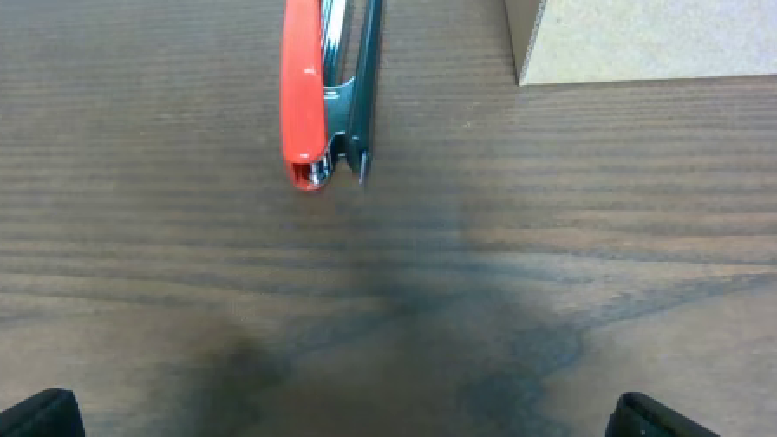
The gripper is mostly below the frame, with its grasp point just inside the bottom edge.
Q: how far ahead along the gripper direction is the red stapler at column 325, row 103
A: 12.9 cm
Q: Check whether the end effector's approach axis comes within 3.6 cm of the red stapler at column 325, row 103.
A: Yes
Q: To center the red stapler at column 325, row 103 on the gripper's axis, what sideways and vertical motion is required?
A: 0.4 cm left, then 2.2 cm up
